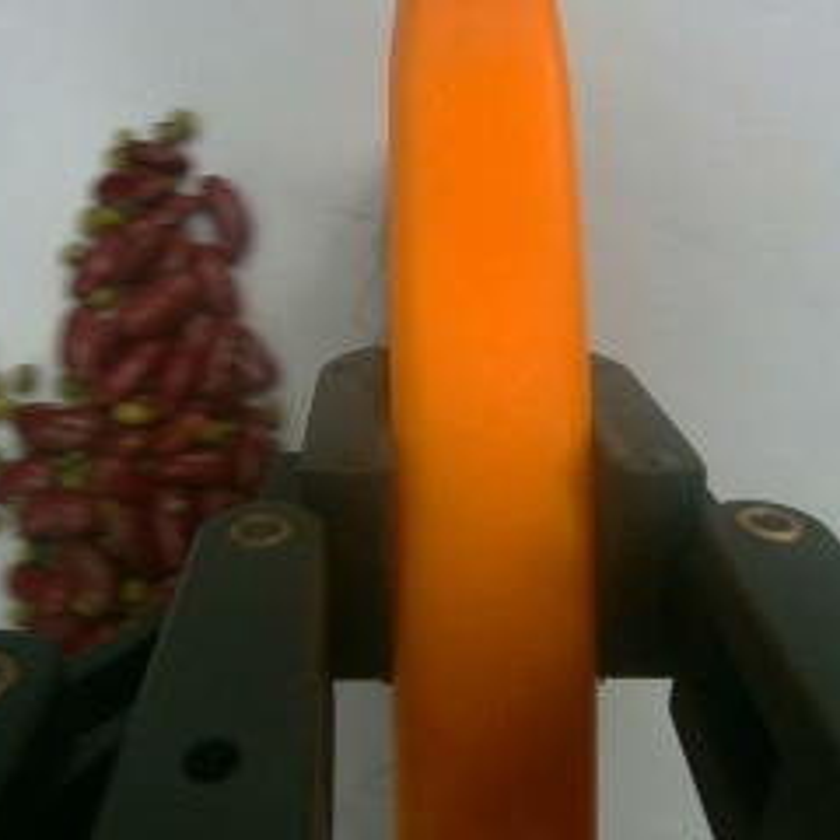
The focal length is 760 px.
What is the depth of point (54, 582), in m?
0.14
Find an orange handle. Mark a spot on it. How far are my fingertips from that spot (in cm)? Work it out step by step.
Where the fingertips would meet: at (471, 478), depth ≈ 11.2 cm
Orange handle: at (491, 414), depth ≈ 7.3 cm
Forward = object depth - fingertip depth = 7.3 - 11.2 = -3.9 cm
Right of the fingertips ≈ -0.1 cm
Down from the fingertips ≈ -0.9 cm
Distance = √(forward² + right² + down²) = √((-3.9)² + (-0.1)² + (-0.9)²) = 4.0 cm
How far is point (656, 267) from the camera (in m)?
0.16
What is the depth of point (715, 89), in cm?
17.0
